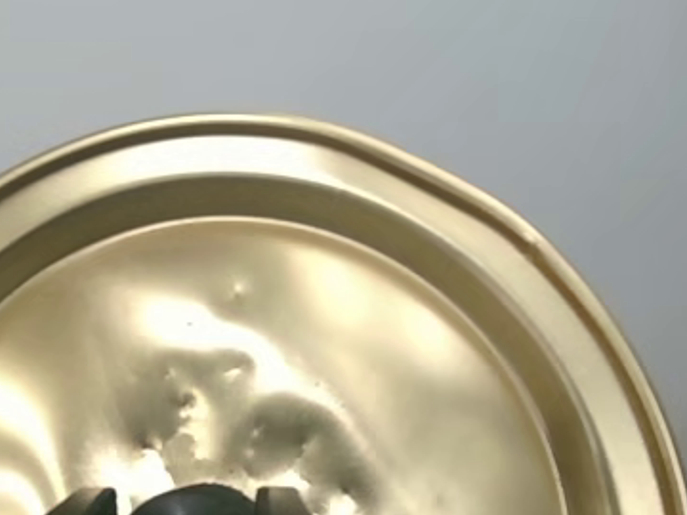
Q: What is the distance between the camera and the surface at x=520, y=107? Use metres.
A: 0.379 m
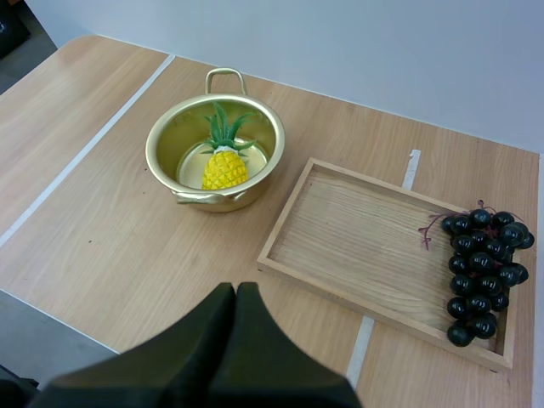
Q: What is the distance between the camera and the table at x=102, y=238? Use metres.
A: 0.409 m
